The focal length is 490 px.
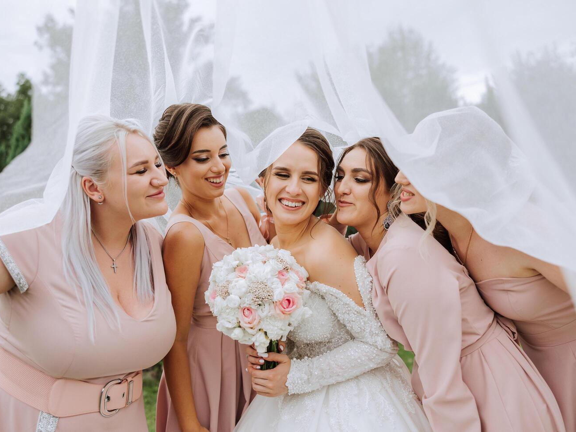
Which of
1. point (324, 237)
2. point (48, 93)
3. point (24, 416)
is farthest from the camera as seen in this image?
point (324, 237)

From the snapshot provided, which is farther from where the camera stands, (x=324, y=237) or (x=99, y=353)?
(x=324, y=237)

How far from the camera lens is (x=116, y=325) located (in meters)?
2.41

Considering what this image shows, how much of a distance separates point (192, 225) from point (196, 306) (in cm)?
54

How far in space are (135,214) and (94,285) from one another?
42 centimetres

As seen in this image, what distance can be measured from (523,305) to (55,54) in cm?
239

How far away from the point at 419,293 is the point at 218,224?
61.5 inches

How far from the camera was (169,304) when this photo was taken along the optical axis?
271cm

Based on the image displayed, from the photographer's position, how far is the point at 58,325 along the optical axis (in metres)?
2.26

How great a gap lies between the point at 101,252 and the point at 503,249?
207 centimetres

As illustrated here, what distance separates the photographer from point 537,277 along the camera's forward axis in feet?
7.70

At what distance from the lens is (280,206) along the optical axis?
2.91 metres

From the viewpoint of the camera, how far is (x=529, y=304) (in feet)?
7.83

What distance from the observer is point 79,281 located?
2377 millimetres

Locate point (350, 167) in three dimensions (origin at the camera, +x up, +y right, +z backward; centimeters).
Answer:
(29, 37, -289)

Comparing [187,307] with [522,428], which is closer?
[522,428]

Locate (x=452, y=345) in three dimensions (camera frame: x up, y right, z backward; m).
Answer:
(-0.60, 0.76, -2.27)

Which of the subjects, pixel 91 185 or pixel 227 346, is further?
pixel 227 346

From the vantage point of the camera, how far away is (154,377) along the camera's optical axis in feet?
25.5

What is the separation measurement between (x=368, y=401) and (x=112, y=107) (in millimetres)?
2063

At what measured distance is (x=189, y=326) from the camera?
3.02 metres

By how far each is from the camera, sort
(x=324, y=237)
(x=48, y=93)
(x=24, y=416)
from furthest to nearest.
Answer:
1. (x=324, y=237)
2. (x=24, y=416)
3. (x=48, y=93)

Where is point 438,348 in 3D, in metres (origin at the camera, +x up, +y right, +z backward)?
(-0.62, 0.70, -2.28)
